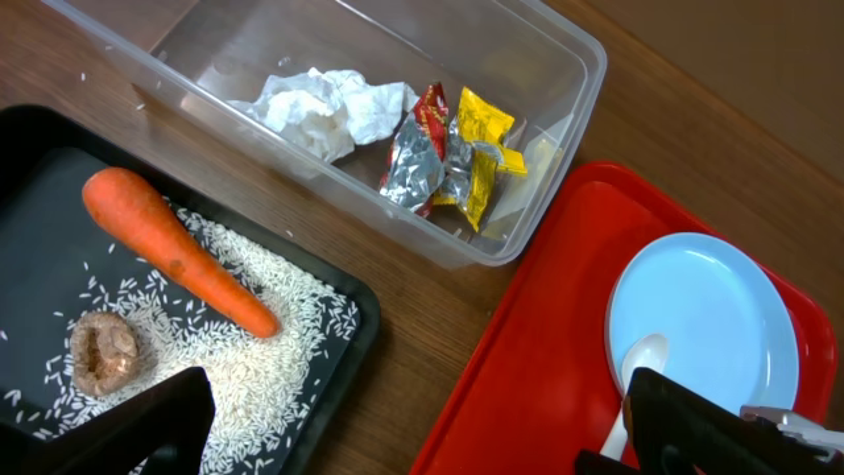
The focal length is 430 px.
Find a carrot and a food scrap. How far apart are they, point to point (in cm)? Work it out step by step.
Carrot: at (178, 251), depth ≈ 27.2 cm
Food scrap: at (102, 355), depth ≈ 25.7 cm
Difference in the image plane ≈ 7.4 cm
Depth difference = 27.2 - 25.7 = 1.5 cm
Total distance = √(difference in the image plane² + depth difference²) = √(7.4² + 1.5²) = 7.6 cm
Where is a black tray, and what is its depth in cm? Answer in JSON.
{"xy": [38, 145], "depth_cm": 28.8}
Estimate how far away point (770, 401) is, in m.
0.361
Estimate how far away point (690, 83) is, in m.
0.439
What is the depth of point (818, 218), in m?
0.437
